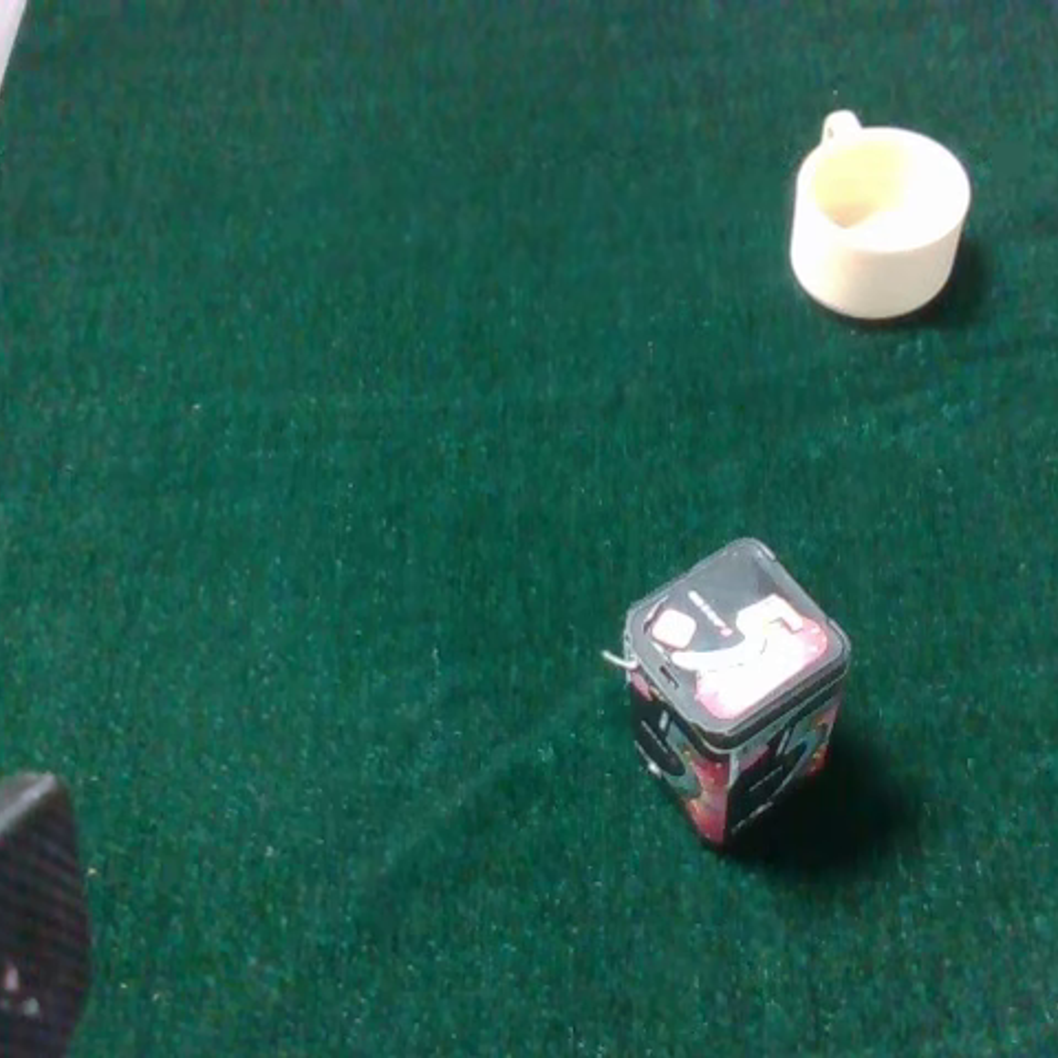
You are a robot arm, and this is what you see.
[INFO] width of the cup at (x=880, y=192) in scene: 2.1 inches.
